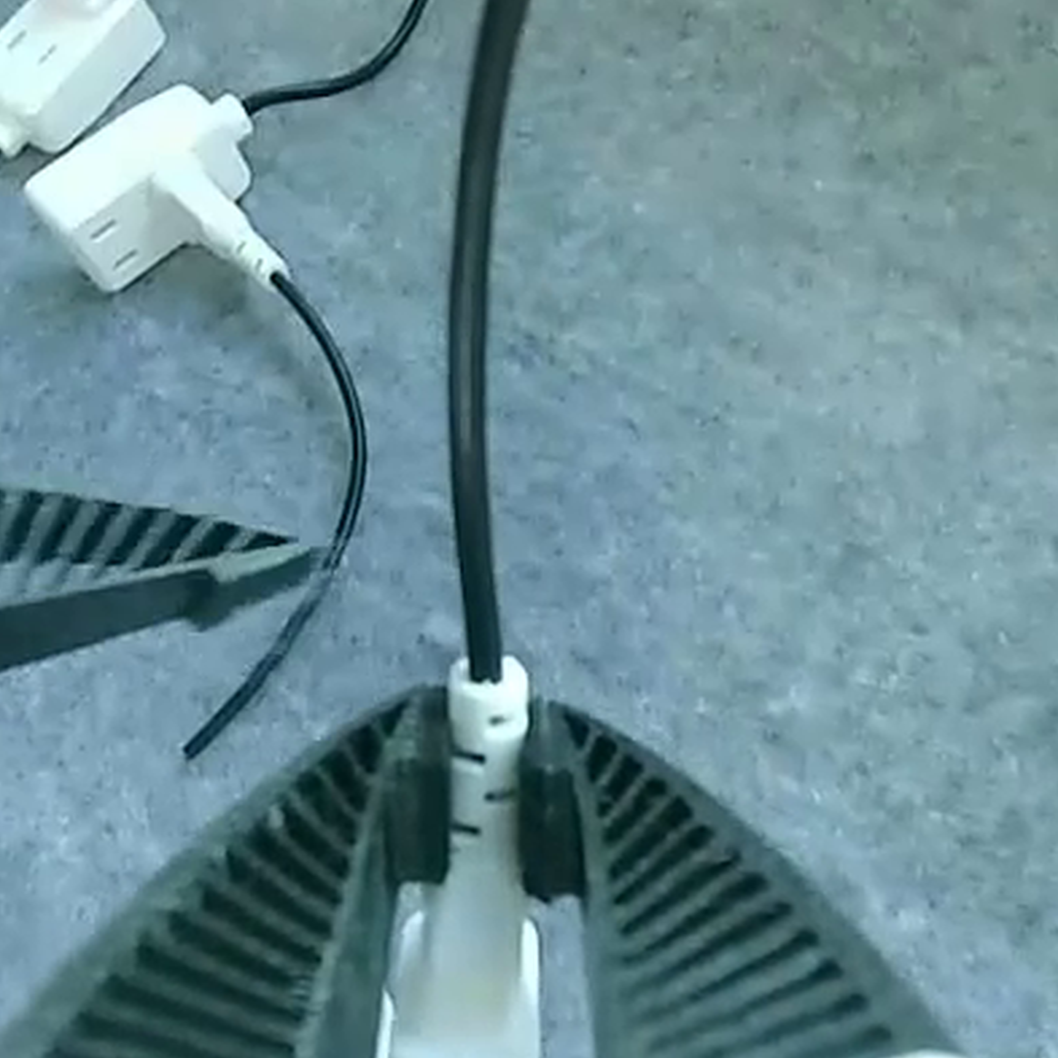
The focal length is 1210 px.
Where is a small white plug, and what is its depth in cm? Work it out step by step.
Position in the image: (100, 200)
Edges: (66, 243), (245, 119)
Size in the image = √((245 - 66)² + (243 - 119)²) = 218 px
Actual size ≈ 5.1 cm
Depth = focal length × actual size / size in the image = 1210 × 5.1 / 218 = 28.3 cm
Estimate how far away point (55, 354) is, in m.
0.296
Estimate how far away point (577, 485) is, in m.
0.265
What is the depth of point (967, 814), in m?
0.226
